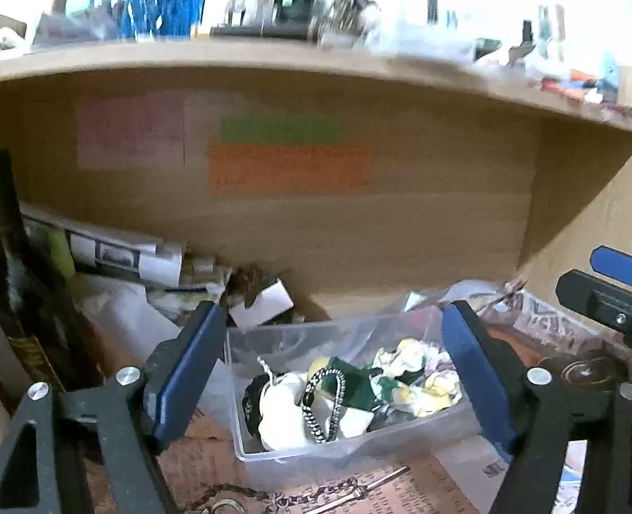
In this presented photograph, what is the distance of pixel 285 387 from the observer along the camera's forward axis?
265 millimetres

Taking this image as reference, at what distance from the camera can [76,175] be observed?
35.3 centimetres

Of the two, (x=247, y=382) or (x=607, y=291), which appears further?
(x=247, y=382)

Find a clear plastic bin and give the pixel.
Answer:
(245, 347)

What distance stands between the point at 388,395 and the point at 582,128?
18.42 inches

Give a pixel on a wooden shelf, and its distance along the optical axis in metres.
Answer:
[278, 61], 0.174 metres

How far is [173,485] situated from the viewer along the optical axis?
243 mm

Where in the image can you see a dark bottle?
[20, 280]

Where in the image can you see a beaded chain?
(321, 406)

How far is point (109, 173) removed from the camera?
1.198 feet

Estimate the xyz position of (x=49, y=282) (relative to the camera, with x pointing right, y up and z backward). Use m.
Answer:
(-0.203, -0.026, -0.206)

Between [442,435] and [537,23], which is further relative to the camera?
[537,23]

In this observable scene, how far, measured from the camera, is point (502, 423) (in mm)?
66

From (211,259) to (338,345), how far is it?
0.188 meters

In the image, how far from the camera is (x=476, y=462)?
0.273 m

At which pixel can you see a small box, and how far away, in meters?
(262, 302), 0.399 meters

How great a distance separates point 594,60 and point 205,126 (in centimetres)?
52.3

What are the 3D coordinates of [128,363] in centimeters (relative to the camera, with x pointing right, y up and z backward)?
(-16.9, -10.0, -26.9)

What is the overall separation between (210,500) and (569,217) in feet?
1.941

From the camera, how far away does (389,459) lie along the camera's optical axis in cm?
27.8

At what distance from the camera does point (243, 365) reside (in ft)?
1.270

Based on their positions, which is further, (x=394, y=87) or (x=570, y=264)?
(x=570, y=264)
